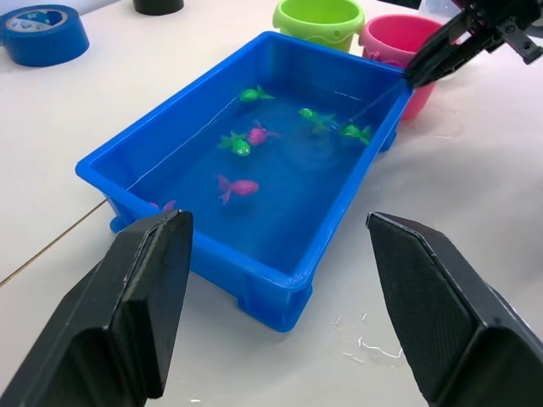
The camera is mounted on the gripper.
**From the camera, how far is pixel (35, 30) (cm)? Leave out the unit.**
52.6

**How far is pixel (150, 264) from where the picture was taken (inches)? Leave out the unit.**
2.5

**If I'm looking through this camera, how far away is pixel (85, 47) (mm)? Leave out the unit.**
552

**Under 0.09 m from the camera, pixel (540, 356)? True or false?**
True.

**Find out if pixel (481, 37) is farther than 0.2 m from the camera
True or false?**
True.

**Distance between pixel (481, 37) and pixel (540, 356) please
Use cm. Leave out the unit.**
30.1

